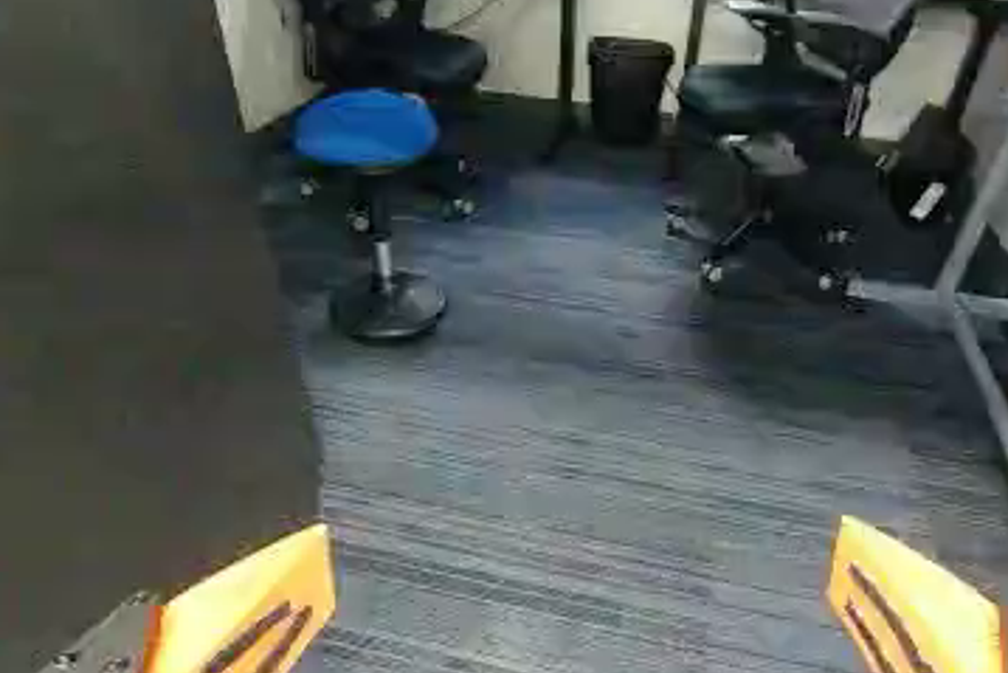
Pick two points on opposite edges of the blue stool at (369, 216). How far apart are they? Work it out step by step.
Actual size ≈ 60.1 cm
Endpoints: (363, 91), (376, 341)
Size in the image = √((376 − 363)² + (341 − 91)²) = 250 px
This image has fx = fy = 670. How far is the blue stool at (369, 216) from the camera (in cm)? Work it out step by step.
Distance = focal length × actual size ÷ size in the image = 670 × 60.1 ÷ 250 = 161.1 cm
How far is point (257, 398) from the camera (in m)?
1.027
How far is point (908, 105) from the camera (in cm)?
289.9
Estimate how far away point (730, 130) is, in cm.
189.9
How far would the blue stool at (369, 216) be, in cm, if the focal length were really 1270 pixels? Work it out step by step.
Distance = focal length × actual size ÷ size in the image = 1270 × 60.1 ÷ 250 = 305.3 cm
